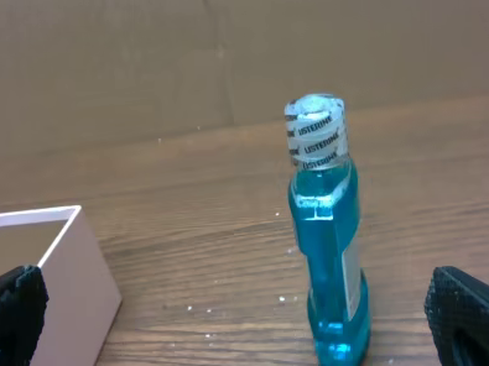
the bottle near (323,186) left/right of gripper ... right
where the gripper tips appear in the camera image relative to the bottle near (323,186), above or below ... below
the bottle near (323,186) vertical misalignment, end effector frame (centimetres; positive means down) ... 3.6
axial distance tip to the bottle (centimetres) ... 10.8
